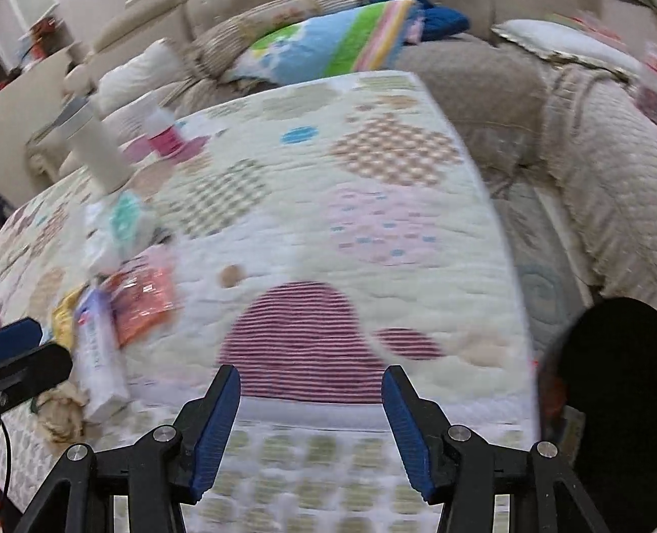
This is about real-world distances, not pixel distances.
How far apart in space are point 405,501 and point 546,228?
955mm

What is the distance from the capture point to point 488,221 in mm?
226

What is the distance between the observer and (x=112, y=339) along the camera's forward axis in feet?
0.665

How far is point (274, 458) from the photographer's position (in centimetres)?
14.8

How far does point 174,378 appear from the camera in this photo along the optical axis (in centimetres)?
19.0

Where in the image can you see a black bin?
(627, 416)

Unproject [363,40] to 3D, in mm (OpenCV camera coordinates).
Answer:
(120, -699, 771)

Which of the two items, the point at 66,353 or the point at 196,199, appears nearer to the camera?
the point at 66,353

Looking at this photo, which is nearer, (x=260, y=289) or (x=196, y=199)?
(x=260, y=289)

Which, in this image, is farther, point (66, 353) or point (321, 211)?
point (321, 211)

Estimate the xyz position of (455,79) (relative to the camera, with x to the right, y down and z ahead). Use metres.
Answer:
(0.400, -0.585, 0.782)

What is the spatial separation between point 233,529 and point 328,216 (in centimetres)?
23.3

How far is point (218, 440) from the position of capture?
75mm

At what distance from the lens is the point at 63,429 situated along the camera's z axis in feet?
0.475

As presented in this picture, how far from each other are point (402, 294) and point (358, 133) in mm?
211

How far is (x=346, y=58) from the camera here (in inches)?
31.18

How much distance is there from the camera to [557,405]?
0.818 ft

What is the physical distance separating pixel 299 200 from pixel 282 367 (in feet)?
0.492
